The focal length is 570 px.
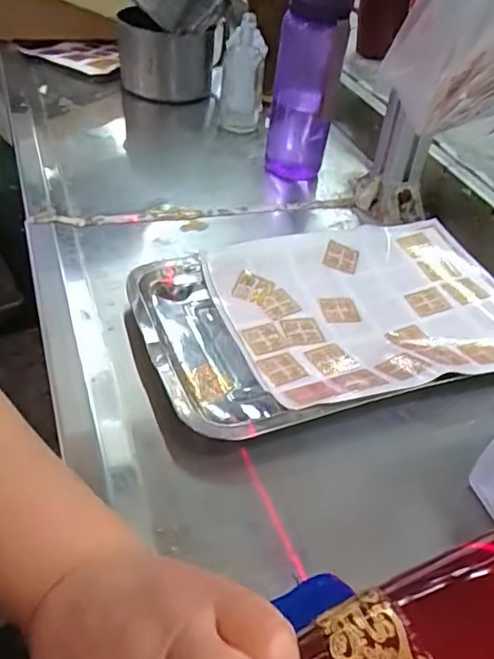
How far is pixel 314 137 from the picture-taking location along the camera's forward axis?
2.310 feet

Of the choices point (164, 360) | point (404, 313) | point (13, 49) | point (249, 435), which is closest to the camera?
point (249, 435)

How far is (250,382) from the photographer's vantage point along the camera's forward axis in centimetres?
43.7

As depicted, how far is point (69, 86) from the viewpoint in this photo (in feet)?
2.888

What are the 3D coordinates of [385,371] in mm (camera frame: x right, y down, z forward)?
(109, 33, 446)

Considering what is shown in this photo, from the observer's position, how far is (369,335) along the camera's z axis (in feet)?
1.619

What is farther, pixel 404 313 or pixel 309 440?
pixel 404 313

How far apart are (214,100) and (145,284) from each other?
18.89 inches

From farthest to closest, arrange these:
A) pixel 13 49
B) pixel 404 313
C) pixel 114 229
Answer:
pixel 13 49
pixel 114 229
pixel 404 313

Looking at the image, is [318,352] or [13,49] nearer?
[318,352]

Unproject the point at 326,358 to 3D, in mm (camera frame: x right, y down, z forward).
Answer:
(66, 24, 466)

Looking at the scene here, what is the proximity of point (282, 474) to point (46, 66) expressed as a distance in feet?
2.626

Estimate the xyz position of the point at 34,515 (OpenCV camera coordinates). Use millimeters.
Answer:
(-90, 79, 244)

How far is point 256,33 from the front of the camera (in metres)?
0.768

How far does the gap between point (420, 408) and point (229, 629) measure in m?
0.293

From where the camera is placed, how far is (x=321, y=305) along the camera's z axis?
519 millimetres

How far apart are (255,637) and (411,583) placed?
0.250ft

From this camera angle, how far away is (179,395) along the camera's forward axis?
0.402 meters

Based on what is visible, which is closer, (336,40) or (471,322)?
(471,322)

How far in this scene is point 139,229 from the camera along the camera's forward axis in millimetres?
599

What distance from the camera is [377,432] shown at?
42.3 cm

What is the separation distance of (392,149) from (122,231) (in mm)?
300

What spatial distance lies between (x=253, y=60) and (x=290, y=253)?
354 millimetres
